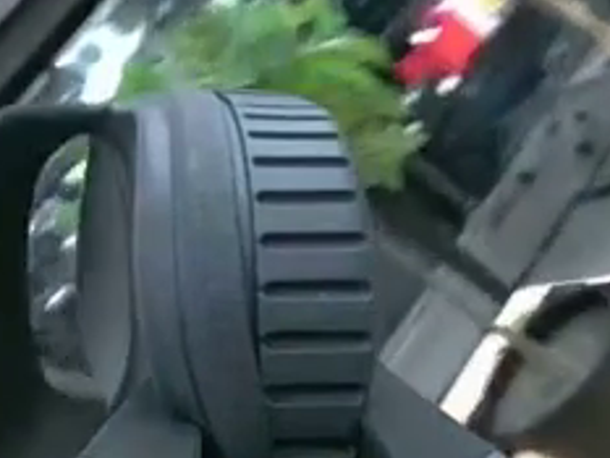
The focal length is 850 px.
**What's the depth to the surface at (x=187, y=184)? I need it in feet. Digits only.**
0.3

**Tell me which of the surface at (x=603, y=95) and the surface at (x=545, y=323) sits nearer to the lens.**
surface at (x=545, y=323)

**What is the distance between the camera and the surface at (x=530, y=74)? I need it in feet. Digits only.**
12.8

